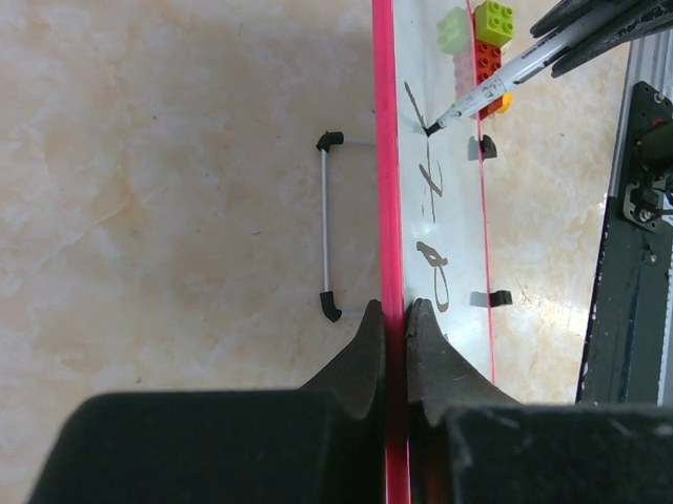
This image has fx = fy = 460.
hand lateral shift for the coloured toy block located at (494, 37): right 8.8cm
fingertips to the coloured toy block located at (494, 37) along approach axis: 35.6cm
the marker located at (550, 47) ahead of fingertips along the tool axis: 8.6cm
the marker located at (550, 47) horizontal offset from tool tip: right 5.5cm
